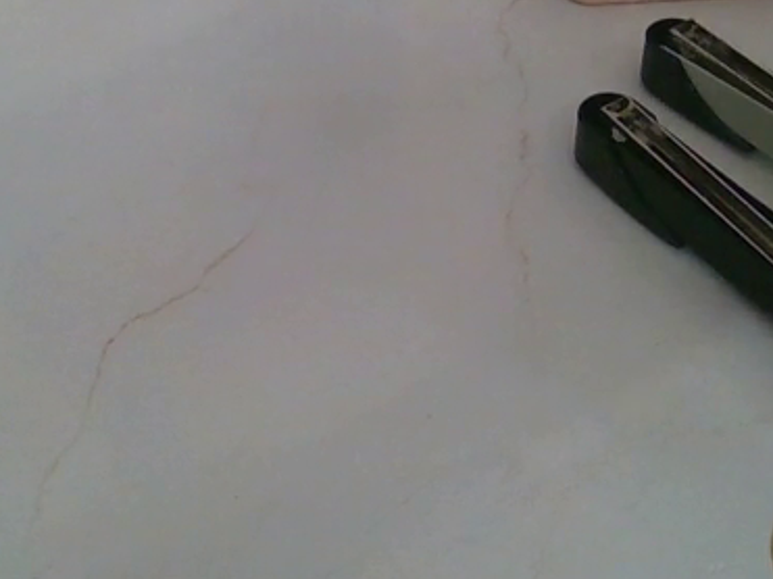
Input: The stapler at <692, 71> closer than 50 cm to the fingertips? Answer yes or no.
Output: Yes.
